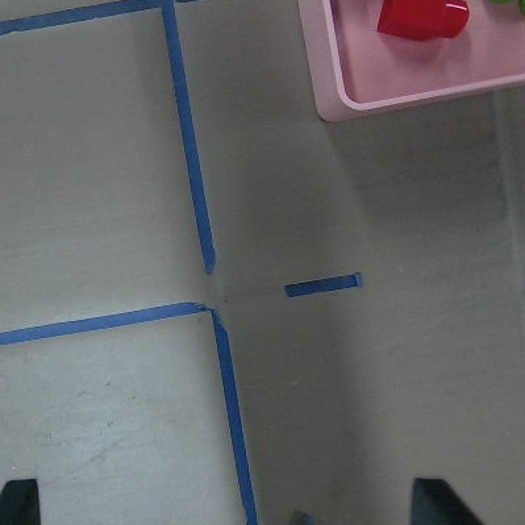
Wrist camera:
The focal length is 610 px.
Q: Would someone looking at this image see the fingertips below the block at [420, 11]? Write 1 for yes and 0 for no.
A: 1
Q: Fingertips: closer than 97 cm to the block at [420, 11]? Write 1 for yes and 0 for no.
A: 1
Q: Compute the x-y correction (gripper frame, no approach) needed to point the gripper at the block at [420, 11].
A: 15.4 cm to the right / 20.9 cm up
